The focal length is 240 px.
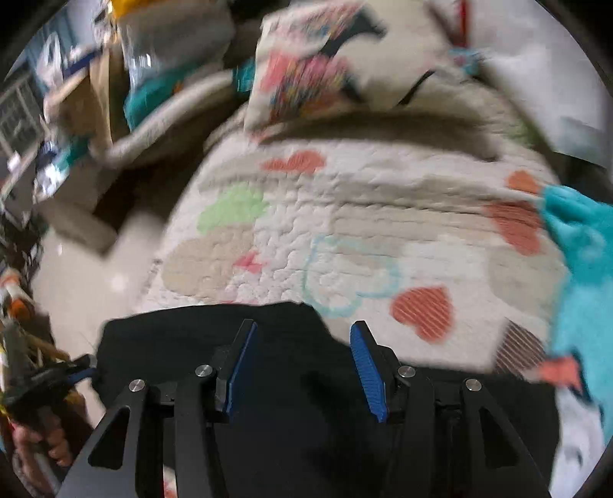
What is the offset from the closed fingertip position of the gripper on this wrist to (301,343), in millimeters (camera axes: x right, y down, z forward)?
(-3, 27, 54)

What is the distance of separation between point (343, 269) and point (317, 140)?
0.210 m

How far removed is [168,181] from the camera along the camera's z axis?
97.9cm

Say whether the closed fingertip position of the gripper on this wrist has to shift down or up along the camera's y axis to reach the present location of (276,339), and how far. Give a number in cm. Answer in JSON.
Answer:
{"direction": "down", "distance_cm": 2.5}

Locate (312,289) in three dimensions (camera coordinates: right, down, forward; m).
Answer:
(0.008, 0.023, 0.215)

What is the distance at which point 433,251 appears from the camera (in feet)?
0.688

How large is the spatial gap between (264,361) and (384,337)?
101mm

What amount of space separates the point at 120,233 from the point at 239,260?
1.015m

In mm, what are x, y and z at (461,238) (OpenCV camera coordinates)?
(166, -26, 207)

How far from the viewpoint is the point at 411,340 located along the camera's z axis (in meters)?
0.177

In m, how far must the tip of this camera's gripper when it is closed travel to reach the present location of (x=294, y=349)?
0.060

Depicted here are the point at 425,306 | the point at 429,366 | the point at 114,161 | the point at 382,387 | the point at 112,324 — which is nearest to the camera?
the point at 382,387

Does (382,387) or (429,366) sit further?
(429,366)

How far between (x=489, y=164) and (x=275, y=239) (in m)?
0.323

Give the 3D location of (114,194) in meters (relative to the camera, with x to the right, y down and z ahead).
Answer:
(-0.924, -0.341, 0.838)

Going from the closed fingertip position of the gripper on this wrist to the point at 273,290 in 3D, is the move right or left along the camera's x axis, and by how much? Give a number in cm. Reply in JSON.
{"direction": "left", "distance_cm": 2.9}

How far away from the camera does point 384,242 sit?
225 mm

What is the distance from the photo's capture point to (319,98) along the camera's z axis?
0.260 meters

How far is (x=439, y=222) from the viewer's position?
0.723 ft

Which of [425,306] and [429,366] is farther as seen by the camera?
[425,306]

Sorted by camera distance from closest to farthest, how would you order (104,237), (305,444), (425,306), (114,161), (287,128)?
(305,444), (425,306), (287,128), (114,161), (104,237)

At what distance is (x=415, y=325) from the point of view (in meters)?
0.183

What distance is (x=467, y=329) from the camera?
0.169 meters

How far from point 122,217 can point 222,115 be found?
889 mm

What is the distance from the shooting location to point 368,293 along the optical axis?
204 mm

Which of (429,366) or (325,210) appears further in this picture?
(325,210)

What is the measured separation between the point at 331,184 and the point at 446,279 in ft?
0.515
